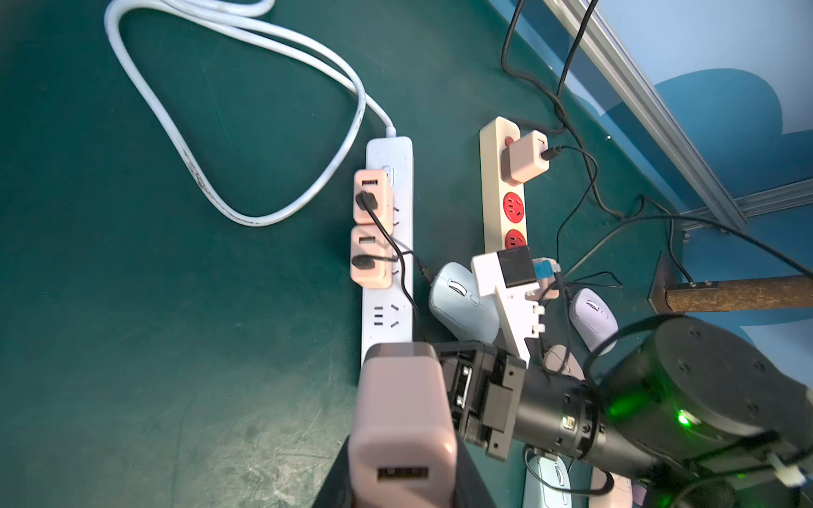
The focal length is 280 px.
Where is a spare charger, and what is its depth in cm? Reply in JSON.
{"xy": [402, 413], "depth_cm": 7.3}
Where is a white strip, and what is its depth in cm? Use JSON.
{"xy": [386, 316], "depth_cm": 24.6}
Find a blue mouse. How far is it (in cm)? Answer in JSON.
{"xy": [459, 303], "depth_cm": 28.4}
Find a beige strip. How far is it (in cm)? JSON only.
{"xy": [492, 207], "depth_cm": 34.5}
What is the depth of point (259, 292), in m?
0.227
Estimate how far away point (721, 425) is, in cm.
14.2
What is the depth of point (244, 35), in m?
0.238
